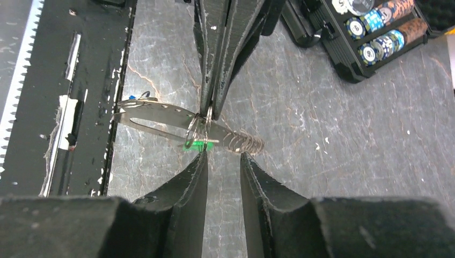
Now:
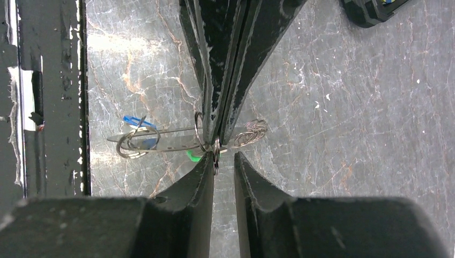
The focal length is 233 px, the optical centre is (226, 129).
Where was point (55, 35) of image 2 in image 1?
[101, 74]
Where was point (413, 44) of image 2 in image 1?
[398, 100]
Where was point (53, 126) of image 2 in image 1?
[84, 147]
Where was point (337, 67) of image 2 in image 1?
[333, 115]
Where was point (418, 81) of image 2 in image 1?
[408, 132]
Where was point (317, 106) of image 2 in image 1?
[317, 148]
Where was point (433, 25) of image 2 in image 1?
[412, 86]
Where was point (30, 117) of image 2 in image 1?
[66, 138]
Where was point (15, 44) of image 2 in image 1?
[69, 79]
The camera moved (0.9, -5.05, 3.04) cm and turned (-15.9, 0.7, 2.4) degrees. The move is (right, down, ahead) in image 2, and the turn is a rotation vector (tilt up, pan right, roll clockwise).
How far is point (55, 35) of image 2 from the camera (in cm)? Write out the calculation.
Same point in image 1: (101, 74)
Lens distortion: small
Without the rotation = (101, 74) rotated by (15.9, -0.7, -2.4) degrees = (79, 5)
Disparity in y = 5 - 35 = -30 px
Pixels from centre = 5 - 129 = -124 px
Depth = (focal length × move down - pixels from centre × move ahead) / disparity = (233 × (-5.05) - (-124) × 3.04) / (-30) = (-1176.65 - (-376.96)) / (-30) = -799.69 / (-30) = 26.7 cm
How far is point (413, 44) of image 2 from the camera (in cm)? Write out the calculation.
Same point in image 1: (398, 100)
Lens distortion: small
Without the rotation = (398, 100) rotated by (15.9, -0.7, -2.4) degrees = (405, 23)
Disparity in y = 23 - 44 = -21 px
Pixels from centre = 23 - 129 = -106 px
Depth = (focal length × move down - pixels from centre × move ahead) / disparity = (233 × (-5.05) - (-106) × 3.04) / (-21) = (-1176.65 - (-322.24)) / (-21) = -854.41 / (-21) = 40.7 cm
